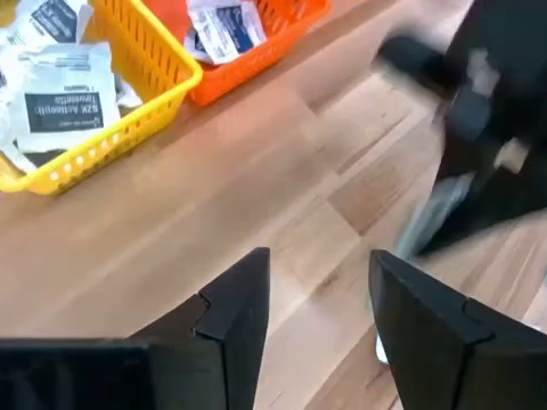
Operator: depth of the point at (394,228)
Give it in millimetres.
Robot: 273 mm
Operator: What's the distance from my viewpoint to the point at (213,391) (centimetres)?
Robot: 5.3 cm
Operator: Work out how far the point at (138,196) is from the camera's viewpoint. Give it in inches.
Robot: 9.2 in
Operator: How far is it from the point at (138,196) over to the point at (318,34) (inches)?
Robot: 8.1 in
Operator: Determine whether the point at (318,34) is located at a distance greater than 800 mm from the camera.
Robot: No
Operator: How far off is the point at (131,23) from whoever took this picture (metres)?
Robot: 0.218 m
